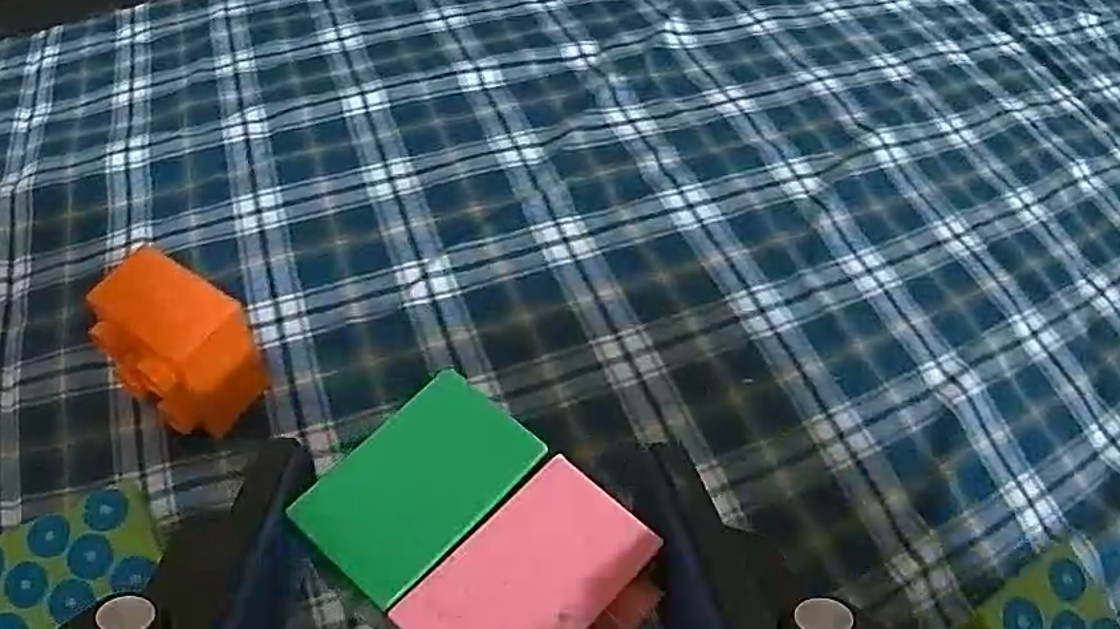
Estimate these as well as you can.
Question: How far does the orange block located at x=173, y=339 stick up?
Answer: 3.0 cm

